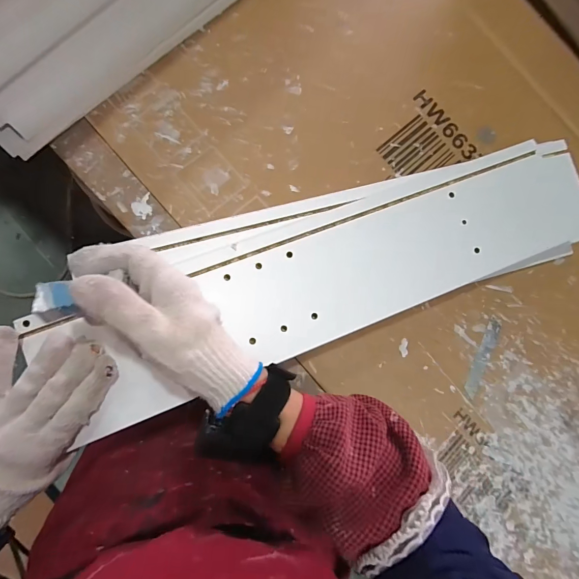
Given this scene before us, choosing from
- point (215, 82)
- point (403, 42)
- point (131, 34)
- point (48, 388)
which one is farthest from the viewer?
point (403, 42)

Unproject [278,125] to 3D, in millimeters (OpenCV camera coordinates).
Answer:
(-15, -194, 432)

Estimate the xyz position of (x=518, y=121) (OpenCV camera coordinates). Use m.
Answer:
(0.301, -0.220, 0.498)

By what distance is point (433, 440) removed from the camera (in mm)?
402

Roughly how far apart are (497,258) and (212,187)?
0.317 m

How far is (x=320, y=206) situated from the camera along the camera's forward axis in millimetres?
375

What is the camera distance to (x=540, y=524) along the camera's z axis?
0.407m

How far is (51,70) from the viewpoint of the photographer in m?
0.333

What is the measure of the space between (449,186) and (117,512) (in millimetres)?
450

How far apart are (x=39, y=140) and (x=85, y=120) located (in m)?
0.055

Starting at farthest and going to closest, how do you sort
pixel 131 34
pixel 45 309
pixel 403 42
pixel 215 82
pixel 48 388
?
1. pixel 403 42
2. pixel 215 82
3. pixel 131 34
4. pixel 48 388
5. pixel 45 309

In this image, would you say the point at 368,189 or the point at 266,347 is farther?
the point at 368,189

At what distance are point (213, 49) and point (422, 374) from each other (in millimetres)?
457

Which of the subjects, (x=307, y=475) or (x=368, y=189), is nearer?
(x=307, y=475)

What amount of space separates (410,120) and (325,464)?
0.423 metres

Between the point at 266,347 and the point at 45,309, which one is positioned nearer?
the point at 45,309

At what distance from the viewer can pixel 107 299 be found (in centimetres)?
21.8

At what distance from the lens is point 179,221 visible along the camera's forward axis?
392mm

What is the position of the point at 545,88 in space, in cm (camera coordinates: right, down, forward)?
(35.2, -27.6, 52.5)

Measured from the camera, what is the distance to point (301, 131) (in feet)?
1.437

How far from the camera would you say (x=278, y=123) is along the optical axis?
433mm

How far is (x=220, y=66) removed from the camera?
1.407 feet

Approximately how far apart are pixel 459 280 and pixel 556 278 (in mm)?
187
